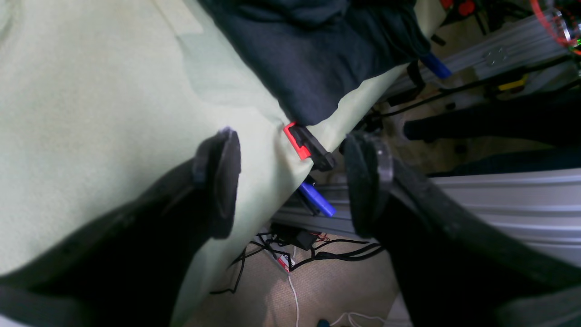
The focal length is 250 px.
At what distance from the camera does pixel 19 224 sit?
0.13m

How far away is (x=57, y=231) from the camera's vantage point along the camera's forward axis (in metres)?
0.13

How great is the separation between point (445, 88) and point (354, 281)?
0.94 m

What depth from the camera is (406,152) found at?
149.4 centimetres

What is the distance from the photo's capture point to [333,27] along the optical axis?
0.23 metres

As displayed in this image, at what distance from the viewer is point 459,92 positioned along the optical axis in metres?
0.88

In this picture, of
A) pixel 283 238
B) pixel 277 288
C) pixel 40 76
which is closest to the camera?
pixel 40 76

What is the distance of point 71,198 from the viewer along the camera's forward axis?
138 millimetres

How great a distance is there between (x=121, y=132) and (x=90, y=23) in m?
0.07

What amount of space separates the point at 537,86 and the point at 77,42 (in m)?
1.14

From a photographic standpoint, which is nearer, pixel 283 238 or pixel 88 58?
pixel 88 58

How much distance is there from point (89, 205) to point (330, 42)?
0.731 feet

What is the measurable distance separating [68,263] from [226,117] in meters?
0.15

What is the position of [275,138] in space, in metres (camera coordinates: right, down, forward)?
(-0.016, -0.023, 0.206)

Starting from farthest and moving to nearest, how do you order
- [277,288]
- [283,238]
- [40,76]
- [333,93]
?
[277,288] → [283,238] → [333,93] → [40,76]

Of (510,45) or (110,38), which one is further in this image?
(510,45)

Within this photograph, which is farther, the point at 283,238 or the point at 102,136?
the point at 283,238

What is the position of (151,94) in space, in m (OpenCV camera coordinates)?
(-0.096, -0.047, 0.163)

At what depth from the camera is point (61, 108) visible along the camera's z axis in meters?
0.14

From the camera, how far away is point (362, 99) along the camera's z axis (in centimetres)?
26.8

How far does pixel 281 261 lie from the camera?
99.8 centimetres

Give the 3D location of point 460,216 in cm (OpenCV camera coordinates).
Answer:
(4.1, 1.3, 6.2)

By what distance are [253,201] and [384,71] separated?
0.22 metres
